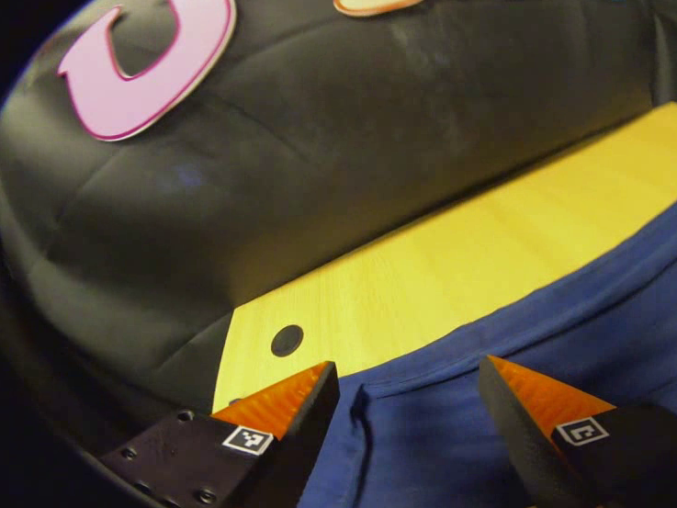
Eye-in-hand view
- the jeans at (608, 300) depth estimate (inches): 6.0
- camera depth of the spot at pixel (310, 107) (inches): 11.6
- the spot at pixel (539, 366) distance from viewpoint (inches): 6.3
- viewer distance to the wooden table at (461, 254) (inches): 12.6
- more remote of the spot at pixel (422, 213) and the spot at pixel (482, 97): spot at pixel (422, 213)
- the black cloth wall at (332, 136) z-depth (inches): 12.6
- camera depth of the spot at pixel (433, 241) (inches): 14.5
- the spot at pixel (234, 155) range from camera (inches): 12.6
